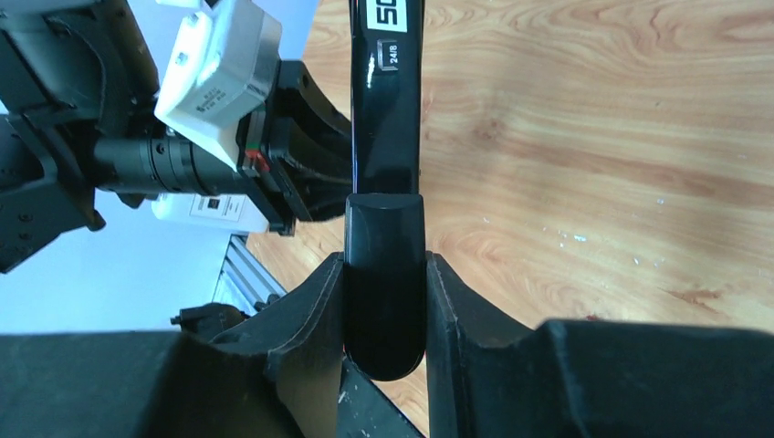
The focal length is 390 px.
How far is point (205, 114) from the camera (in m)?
0.165
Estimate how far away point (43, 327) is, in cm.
59.7
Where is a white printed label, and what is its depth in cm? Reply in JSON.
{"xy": [221, 207], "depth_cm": 57.0}
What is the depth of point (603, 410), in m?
0.029
